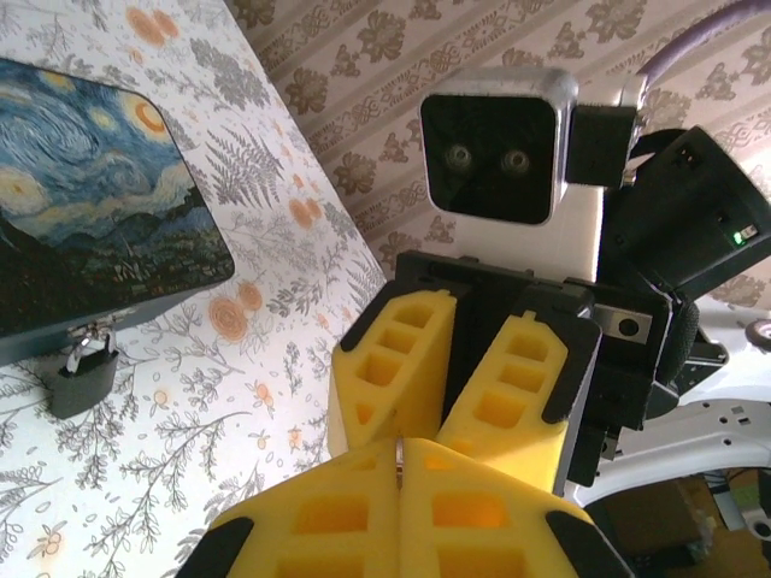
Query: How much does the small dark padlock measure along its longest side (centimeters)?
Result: Around 4.8 centimetres
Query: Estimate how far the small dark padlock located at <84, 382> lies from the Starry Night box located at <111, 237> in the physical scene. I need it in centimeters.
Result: Around 7.5 centimetres
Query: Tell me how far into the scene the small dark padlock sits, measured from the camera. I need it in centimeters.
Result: Around 23.5 centimetres
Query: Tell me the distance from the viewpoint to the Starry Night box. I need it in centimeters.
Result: Around 22.5 centimetres
